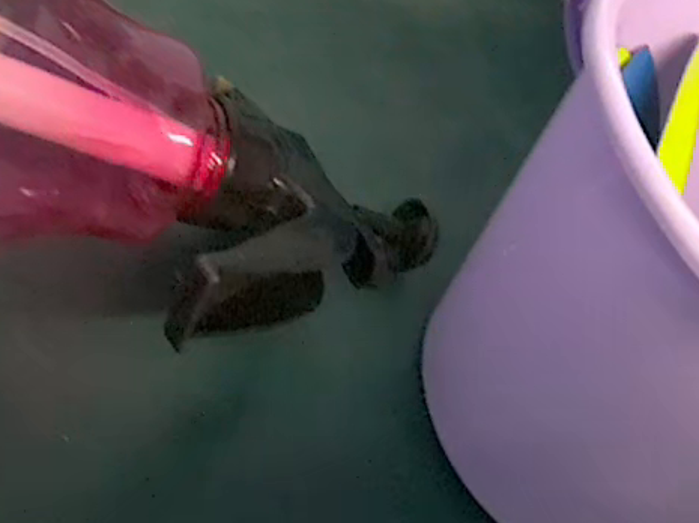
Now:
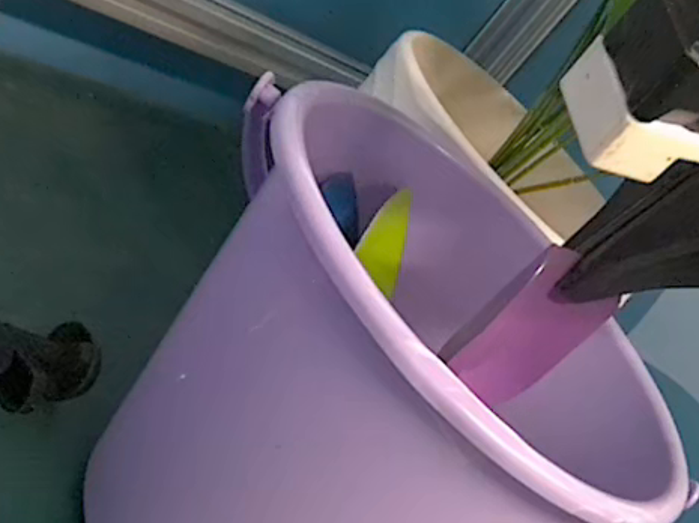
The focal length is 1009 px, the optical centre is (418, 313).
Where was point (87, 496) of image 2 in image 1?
[425, 360]
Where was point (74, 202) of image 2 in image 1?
[419, 74]
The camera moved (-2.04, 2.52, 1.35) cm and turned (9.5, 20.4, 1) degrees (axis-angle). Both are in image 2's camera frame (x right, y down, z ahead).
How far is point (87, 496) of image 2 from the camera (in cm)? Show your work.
In image 1: (425, 360)
Lens distortion: small, but non-square pixels can throw off triangulation
Depth ≈ 39.5 cm
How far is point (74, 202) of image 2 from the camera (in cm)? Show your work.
In image 1: (419, 74)
Lens distortion: small, but non-square pixels can throw off triangulation
Depth ≈ 53.5 cm
